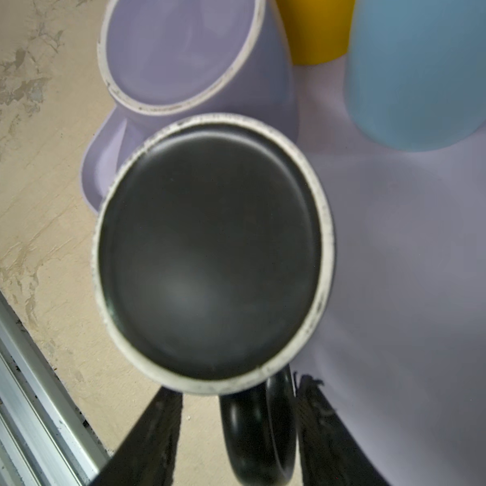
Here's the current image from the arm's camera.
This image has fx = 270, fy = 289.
Input: Which edge of the image, right or left, should be trimmed inward to remove the lilac mug seen at 188,56 while keeping the yellow mug seen at 317,21?
Output: left
Input: When rendering a z-buffer whose values increase with distance from the camera, which has the smaller value, the yellow mug seen at 317,21 or the pale blue mug seen at 439,59?
Output: the pale blue mug
Input: Would light from a torch held at the lilac mug seen at 188,56 have to travel right or left across the picture to reach the pale blue mug seen at 439,59?
Output: right
Input: To place a cup beside the yellow mug seen at 317,21 on the side away from the pale blue mug seen at 439,59, should it go left or right of the yellow mug seen at 317,21 in the image?
Output: left
